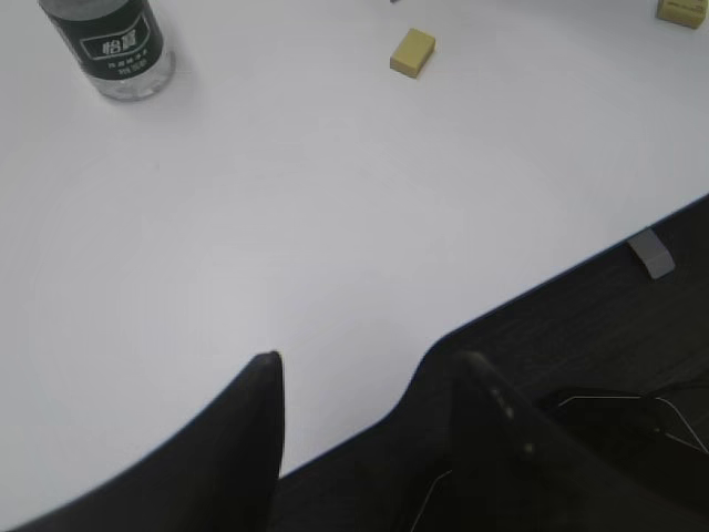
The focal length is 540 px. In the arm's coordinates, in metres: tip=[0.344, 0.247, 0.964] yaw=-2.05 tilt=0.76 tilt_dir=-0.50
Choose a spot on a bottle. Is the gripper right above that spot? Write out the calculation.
Bottle: at (114, 38)
Where the gripper would land: (354, 445)
Error right in the picture ≈ -0.143 m
Error up in the picture ≈ 0.221 m
Picture right, in the arm's axes = (cos(yaw), sin(yaw)) = (cos(-2.05), sin(-2.05)) = (-0.461, -0.887)
Picture up, in the arm's axes = (-sin(yaw), cos(yaw)) = (0.887, -0.461)
Move = error right · picture right + error up · picture up = -0.143 · (-0.461, -0.887) + 0.221 · (0.887, -0.461) = (0.262, 0.025) m
Goal = tip + move = (0.344, 0.247) + (0.262, 0.025) = (0.606, 0.272) m
Length of the move = √(0.262² + 0.025²) = 0.263 m
Lined up (within 0.02 m)? 0.263 ≥ 0.02, so no
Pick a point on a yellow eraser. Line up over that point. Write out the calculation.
Yellow eraser: at (414, 50)
Where the gripper would land: (354, 445)
Error right in the picture ≈ 0.040 m
Error up in the picture ≈ 0.261 m
Picture right, in the arm's axes = (cos(yaw), sin(yaw)) = (cos(-2.05), sin(-2.05)) = (-0.461, -0.887)
Picture up, in the arm's axes = (-sin(yaw), cos(yaw)) = (0.887, -0.461)
Move = error right · picture right + error up · picture up = 0.040 · (-0.461, -0.887) + 0.261 · (0.887, -0.461) = (0.213, -0.156) m
Goal = tip + move = (0.344, 0.247) + (0.213, -0.156) = (0.557, 0.091) m
Length of the move = √(0.213² + (-0.156)²) = 0.264 m
Lined up before moving (within 0.02 m)? 0.264 ≥ 0.02, so no
